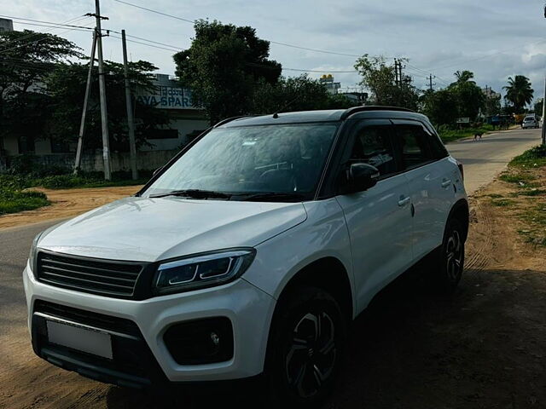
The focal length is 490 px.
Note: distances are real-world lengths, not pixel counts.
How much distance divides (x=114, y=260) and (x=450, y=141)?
46189 millimetres

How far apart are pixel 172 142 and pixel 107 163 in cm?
1309

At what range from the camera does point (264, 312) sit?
229cm

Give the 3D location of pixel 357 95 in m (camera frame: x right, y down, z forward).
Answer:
(12.25, -15.86, 72.12)

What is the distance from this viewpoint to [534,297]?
4551 mm

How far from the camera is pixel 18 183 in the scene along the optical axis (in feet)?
64.8

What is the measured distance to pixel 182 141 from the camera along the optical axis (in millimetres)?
35812

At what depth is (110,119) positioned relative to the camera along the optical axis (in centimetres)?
2614

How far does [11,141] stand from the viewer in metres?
29.0

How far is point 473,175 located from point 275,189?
14232 mm

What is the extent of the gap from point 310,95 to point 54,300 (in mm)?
29037

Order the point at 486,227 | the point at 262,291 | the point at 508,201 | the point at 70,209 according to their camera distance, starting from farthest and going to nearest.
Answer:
the point at 70,209, the point at 508,201, the point at 486,227, the point at 262,291

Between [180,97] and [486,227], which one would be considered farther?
[180,97]

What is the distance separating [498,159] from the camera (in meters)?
21.1

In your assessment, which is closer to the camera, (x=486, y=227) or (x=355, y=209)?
(x=355, y=209)

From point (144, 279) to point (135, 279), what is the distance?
0.20ft

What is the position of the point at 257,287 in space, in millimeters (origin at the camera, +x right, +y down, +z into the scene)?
(-73, 383, 2277)

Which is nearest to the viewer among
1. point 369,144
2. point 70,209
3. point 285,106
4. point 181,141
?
point 369,144

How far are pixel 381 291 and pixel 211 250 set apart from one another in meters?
1.58

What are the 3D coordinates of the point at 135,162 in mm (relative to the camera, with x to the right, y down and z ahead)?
(-6737, -2065, 24188)

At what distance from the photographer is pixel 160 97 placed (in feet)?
105

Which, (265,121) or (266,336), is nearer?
(266,336)

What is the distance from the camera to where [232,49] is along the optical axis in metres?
25.6
